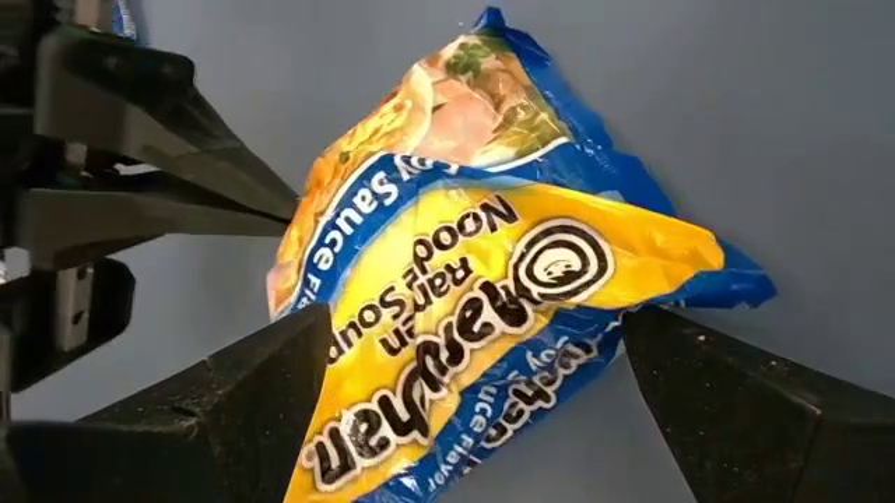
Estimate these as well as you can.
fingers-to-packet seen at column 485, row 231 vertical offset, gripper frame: 2.1 centimetres up
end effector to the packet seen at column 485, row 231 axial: 0.9 centimetres
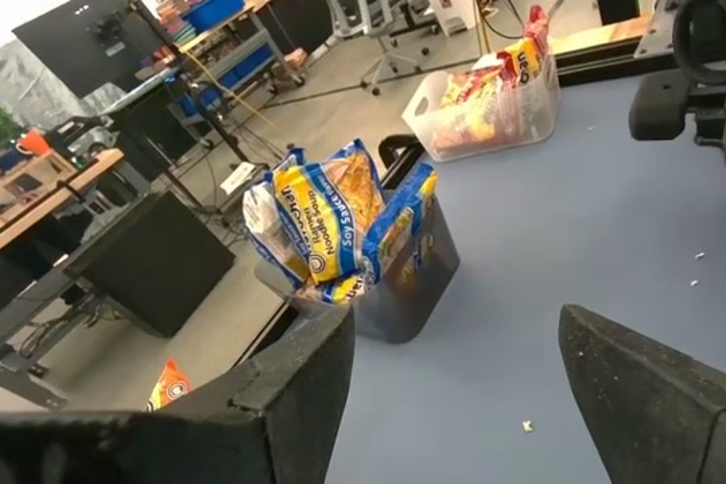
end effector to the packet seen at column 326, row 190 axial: 34.7 centimetres
